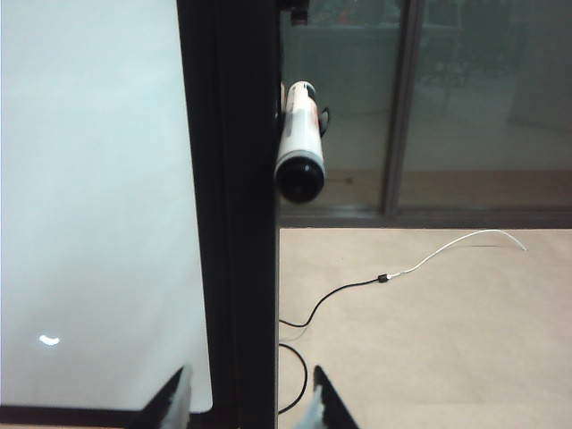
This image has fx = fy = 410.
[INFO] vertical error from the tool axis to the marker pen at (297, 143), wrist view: 0.033 meters up
